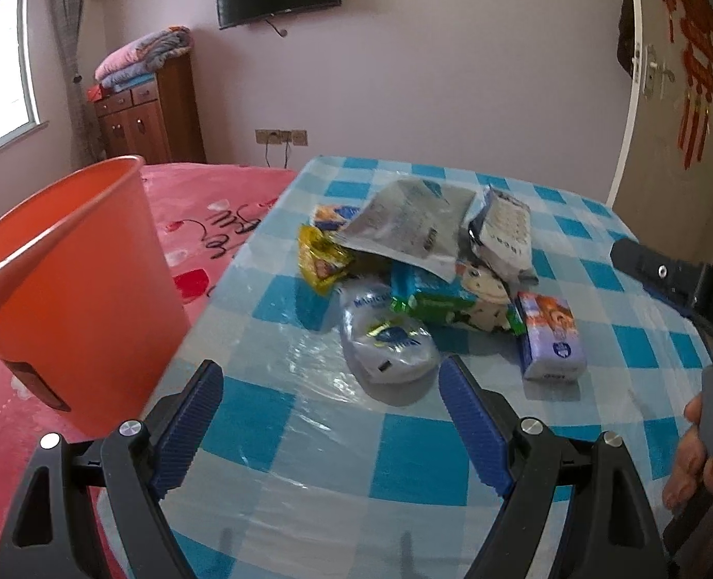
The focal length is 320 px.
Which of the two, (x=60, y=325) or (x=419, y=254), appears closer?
(x=60, y=325)

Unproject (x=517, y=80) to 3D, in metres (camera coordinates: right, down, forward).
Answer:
(0.733, -0.899, 1.031)

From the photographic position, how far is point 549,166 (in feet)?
4.039

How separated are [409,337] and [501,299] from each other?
0.260ft

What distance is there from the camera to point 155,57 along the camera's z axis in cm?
112.7

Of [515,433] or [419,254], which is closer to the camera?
[515,433]

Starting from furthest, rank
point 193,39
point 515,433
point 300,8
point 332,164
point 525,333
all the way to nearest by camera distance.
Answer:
point 193,39, point 300,8, point 332,164, point 525,333, point 515,433

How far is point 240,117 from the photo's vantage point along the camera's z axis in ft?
5.254

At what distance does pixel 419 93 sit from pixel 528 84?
0.519 m

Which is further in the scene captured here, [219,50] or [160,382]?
[219,50]

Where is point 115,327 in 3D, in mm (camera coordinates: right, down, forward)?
(-158, 27, 164)

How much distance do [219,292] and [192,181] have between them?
25.00 inches

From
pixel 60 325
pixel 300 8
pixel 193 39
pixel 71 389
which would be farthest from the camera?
pixel 193 39

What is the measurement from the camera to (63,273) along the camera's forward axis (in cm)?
11.5

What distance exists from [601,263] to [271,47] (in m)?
1.727

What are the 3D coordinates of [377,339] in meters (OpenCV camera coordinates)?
(0.014, 0.033, 0.205)

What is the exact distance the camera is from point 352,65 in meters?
1.236

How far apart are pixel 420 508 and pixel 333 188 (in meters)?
0.387

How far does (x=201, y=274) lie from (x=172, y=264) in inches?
3.09

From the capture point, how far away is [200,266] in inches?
18.86

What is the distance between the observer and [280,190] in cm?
66.6

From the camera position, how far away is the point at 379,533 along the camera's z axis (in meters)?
0.129

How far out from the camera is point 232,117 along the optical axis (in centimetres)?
161.8
